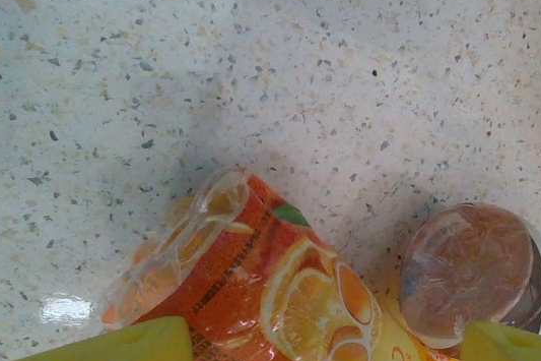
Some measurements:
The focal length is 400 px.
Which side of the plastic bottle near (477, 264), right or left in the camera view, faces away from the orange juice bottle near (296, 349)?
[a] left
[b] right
b
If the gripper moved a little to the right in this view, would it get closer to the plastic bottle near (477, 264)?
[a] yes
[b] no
a
